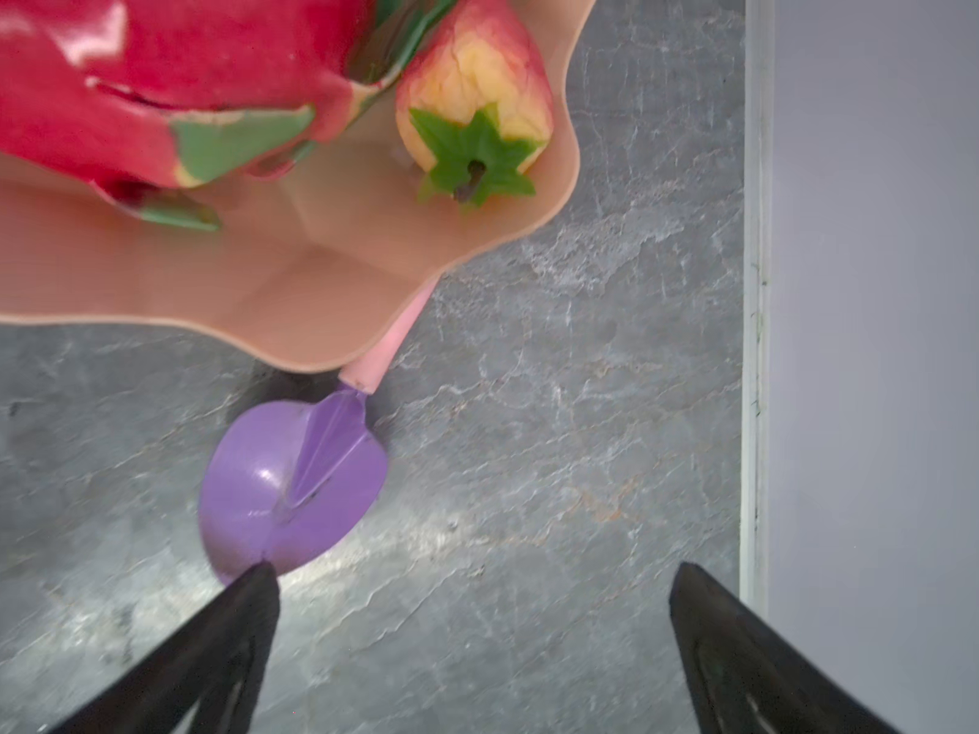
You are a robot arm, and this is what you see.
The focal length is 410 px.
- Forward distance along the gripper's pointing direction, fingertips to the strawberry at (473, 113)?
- 3.0 inches
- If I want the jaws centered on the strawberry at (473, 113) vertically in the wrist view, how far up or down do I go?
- Up: 3.6 inches
